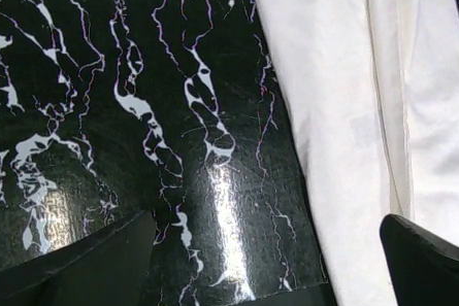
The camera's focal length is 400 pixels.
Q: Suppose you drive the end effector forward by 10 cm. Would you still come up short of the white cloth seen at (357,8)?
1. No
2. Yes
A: 2
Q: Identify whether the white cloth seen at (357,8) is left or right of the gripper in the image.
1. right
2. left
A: 1
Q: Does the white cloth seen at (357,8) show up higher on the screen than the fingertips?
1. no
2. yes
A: 2
